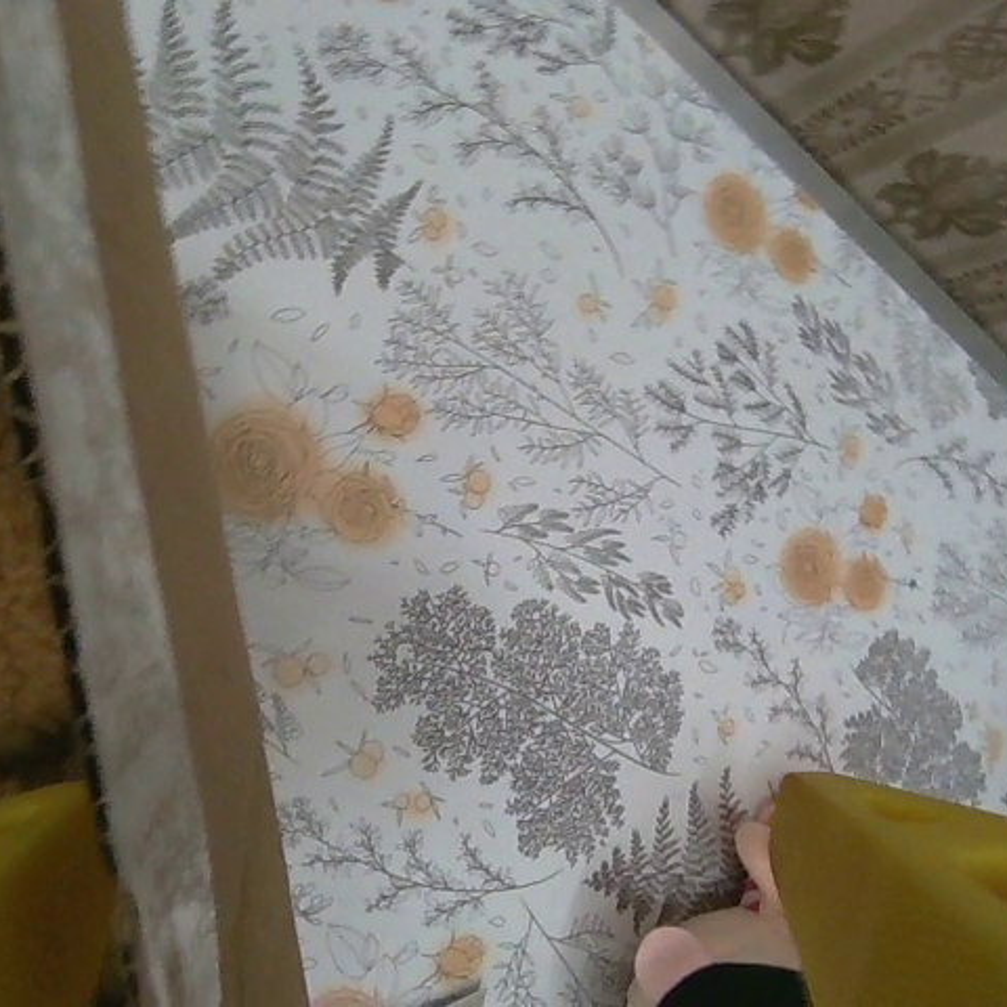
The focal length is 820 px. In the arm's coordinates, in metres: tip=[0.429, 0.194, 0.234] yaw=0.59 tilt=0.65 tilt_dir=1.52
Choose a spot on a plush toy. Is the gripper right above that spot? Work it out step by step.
Plush toy: pixel (729, 955)
Going straight down, the gripper lands at: (188, 644)
Offset right in the image ≈ 0.202 m
Offset up in the image ≈ -0.130 m
Image right, in the arm's axes = (cos(yaw), sin(yaw)) = (cos(0.59), sin(0.59)) = (0.831, 0.556)
Image up, in the arm's axes = (-sin(yaw), cos(yaw)) = (-0.556, 0.831)
Move = offset right × image right + offset up × image up = 0.202 × (0.831, 0.556) + (-0.130) × (-0.556, 0.831) = (0.240, 0.004) m
Target = tip + move = (0.429, 0.194) + (0.240, 0.004) = (0.669, 0.198) m
Length of the move = √(0.240² + 0.004²) = 0.240 m
Lined up (within 0.02 m)? 0.240 ≥ 0.02, so no
